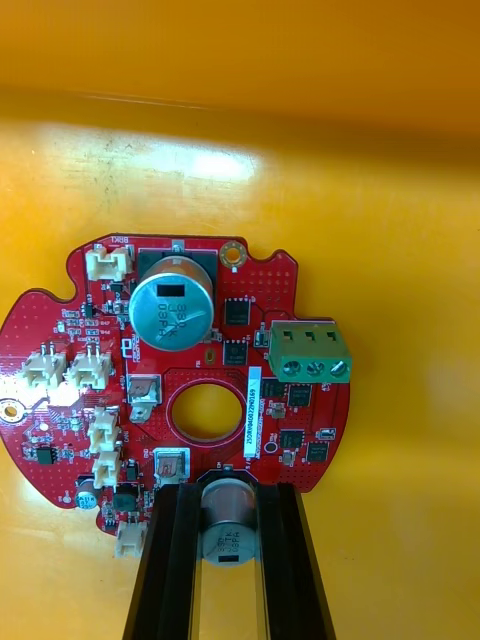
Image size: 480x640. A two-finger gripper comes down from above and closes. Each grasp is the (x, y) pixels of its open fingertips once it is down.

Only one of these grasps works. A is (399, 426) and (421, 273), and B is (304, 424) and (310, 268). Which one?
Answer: B

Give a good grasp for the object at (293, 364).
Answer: [[304, 404], [311, 293]]

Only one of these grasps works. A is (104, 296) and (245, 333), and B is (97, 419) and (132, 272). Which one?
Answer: A

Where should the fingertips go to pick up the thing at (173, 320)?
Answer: [[106, 258], [249, 338]]

